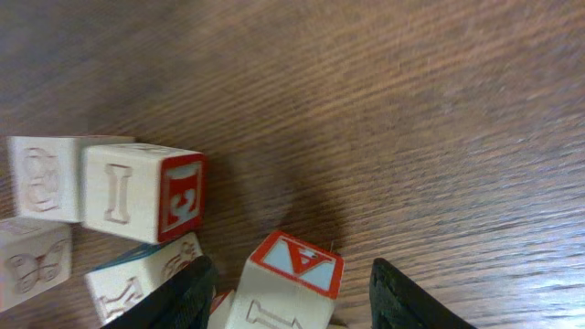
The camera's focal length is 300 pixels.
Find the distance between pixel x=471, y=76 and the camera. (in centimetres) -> 9.8
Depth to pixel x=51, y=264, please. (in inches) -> 5.6
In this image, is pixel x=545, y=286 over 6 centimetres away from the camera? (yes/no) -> Yes
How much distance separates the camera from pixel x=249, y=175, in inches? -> 4.8
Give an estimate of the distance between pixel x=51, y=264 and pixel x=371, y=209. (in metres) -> 0.154
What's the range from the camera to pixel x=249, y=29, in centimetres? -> 11.5
